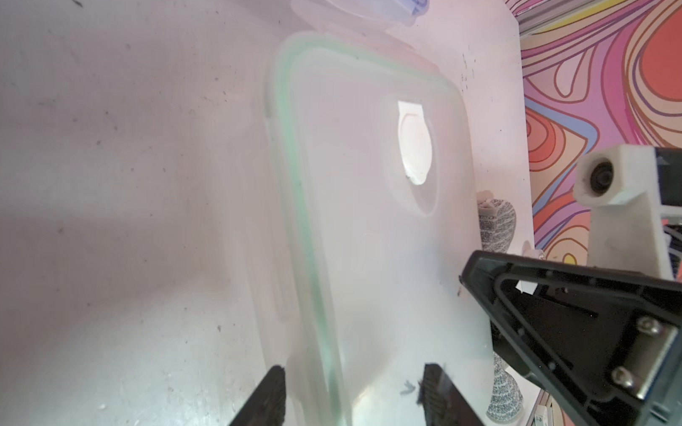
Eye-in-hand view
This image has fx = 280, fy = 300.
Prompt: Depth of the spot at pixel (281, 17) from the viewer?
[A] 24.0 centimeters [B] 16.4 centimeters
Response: B

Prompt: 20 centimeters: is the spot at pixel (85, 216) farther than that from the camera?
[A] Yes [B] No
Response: B

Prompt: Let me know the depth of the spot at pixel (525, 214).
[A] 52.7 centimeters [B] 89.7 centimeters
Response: A

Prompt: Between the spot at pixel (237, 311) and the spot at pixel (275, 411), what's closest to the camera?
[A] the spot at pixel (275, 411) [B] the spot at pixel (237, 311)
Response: A

